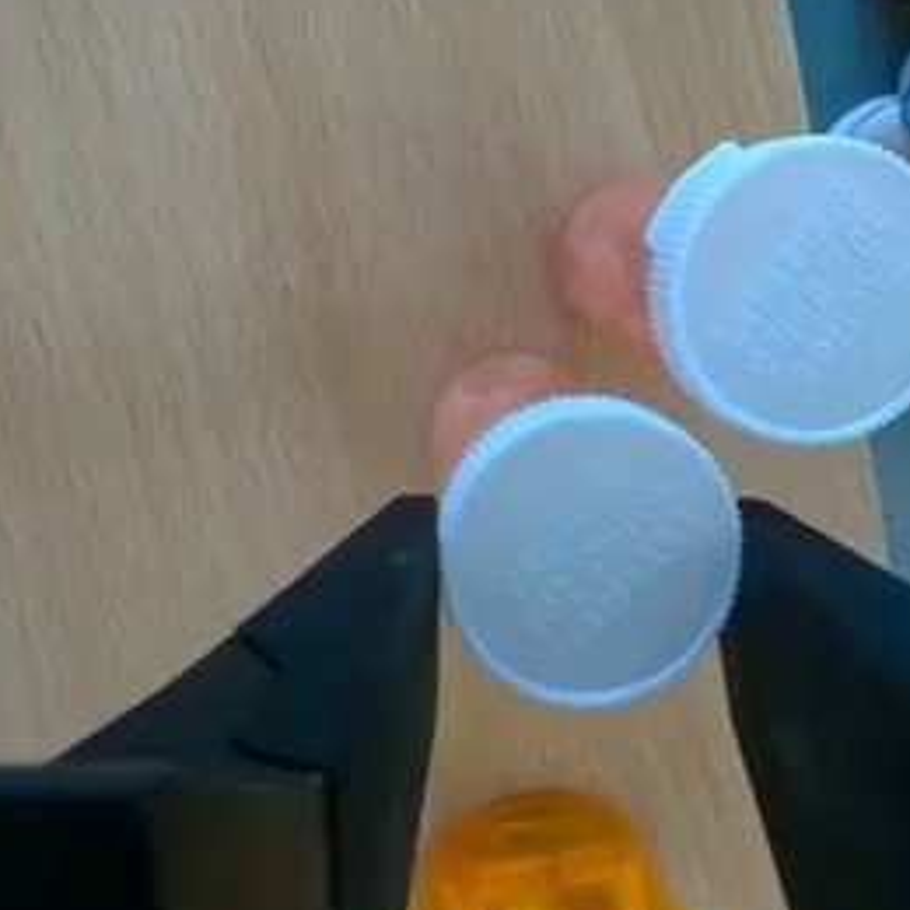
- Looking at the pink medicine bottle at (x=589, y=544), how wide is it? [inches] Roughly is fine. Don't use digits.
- One inch.
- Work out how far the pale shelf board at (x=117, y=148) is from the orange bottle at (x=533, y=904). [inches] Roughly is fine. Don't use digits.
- Five inches.
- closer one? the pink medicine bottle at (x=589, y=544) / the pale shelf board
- The pink medicine bottle.
